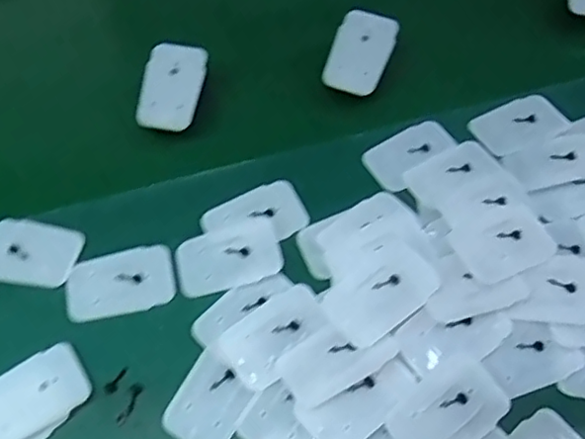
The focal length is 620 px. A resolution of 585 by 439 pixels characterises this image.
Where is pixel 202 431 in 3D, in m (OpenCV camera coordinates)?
(-0.054, 0.127, 0.372)

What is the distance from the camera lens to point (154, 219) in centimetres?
45.0

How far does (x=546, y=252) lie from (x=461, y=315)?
77 mm

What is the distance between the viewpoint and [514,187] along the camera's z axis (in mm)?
439

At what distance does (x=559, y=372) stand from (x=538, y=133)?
0.186m

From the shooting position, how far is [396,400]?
36.7 centimetres

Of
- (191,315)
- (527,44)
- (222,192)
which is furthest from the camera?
(527,44)

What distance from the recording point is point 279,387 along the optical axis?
0.373 meters

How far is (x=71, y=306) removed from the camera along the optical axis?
0.416 meters

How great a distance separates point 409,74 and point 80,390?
0.715 meters

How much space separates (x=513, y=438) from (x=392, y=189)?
0.185 m

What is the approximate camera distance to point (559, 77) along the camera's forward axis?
2.286ft

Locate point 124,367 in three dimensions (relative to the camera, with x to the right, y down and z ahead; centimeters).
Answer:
(-10.7, 9.4, 39.5)

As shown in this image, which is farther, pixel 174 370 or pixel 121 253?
pixel 121 253

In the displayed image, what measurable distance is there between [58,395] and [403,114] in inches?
13.11

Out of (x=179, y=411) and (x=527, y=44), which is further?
(x=527, y=44)

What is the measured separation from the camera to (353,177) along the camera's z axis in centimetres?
46.4

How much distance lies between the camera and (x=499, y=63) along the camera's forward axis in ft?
2.575

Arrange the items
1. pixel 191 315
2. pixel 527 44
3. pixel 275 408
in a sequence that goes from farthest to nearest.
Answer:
pixel 527 44 → pixel 191 315 → pixel 275 408

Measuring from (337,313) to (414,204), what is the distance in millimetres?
104

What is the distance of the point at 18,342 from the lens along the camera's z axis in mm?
403

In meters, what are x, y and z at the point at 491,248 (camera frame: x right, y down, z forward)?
(0.130, 0.019, 0.400)

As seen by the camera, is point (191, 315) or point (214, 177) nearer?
point (191, 315)
